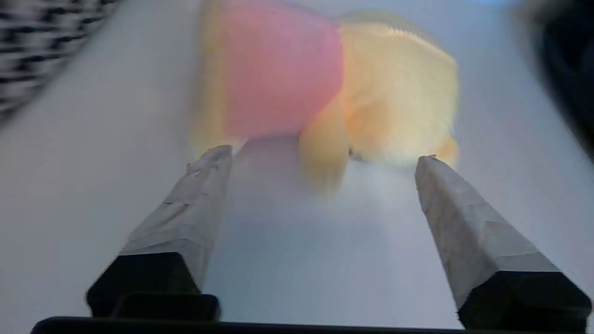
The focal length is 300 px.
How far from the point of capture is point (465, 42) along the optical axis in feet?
1.13

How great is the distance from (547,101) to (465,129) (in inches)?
5.30

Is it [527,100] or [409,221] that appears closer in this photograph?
[409,221]

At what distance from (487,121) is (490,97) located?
0.04m

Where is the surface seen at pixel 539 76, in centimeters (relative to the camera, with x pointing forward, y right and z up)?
(35.0, 28.3, 11.0)

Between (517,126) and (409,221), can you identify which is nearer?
(409,221)

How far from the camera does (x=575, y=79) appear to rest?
0.33 meters

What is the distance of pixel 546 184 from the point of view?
269 mm

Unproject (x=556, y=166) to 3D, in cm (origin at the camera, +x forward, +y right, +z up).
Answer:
(28.4, 24.5, 0.4)

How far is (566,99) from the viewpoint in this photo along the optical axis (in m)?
0.34

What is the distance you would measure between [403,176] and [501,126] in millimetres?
135

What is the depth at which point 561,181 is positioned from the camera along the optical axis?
276 millimetres

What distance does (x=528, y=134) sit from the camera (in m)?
0.30

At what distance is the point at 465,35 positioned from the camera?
35.1 centimetres

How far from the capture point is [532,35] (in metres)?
0.39

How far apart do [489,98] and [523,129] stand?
4.5 centimetres

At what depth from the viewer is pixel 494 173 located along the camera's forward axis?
0.26 m

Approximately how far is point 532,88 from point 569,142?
0.07m

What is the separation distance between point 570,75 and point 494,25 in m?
0.10

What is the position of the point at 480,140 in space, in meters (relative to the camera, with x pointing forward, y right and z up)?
(0.280, 0.170, 0.028)
